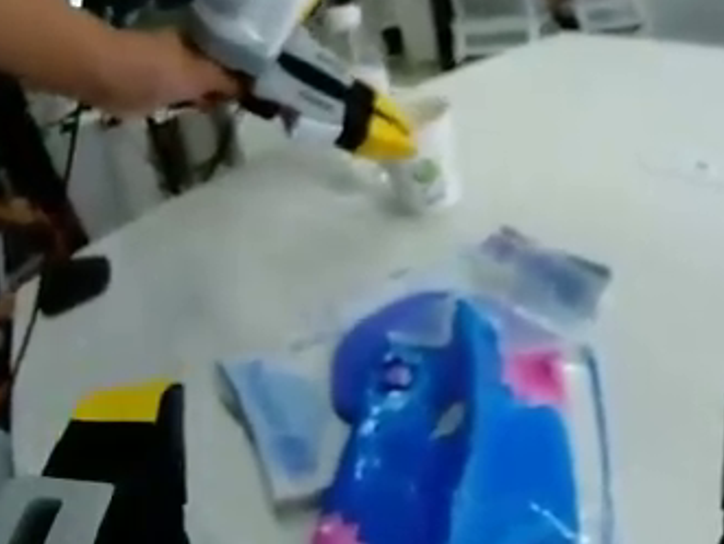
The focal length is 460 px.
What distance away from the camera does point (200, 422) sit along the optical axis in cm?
26.1

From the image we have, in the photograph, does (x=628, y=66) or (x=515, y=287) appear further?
(x=628, y=66)

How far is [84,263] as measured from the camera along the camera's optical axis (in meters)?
0.45

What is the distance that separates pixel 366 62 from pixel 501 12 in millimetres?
2233

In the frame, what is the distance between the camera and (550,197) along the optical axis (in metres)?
0.36

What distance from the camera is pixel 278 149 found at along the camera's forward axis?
633 millimetres

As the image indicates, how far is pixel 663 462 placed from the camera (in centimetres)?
16.5

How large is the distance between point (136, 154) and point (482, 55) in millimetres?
1883

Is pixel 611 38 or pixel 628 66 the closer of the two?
pixel 628 66

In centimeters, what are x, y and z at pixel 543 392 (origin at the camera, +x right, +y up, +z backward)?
(7.5, -5.4, -18.4)

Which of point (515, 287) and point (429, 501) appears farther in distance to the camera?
point (515, 287)

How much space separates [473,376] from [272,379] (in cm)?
12.9

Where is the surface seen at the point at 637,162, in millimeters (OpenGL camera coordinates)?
(257, 97, -372)

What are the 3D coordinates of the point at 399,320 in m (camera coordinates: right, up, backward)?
(0.022, -0.029, -0.278)

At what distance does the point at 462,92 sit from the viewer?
65.9 centimetres

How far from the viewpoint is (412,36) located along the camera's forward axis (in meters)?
4.10

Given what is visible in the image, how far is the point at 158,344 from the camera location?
334 mm

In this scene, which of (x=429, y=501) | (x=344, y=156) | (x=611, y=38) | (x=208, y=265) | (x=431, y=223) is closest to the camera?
(x=429, y=501)

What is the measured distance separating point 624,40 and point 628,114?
49.0 cm

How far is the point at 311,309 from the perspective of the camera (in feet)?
1.07

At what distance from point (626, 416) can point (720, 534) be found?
0.08m

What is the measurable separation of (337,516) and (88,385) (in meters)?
0.24

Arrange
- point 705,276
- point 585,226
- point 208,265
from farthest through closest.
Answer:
point 208,265
point 585,226
point 705,276
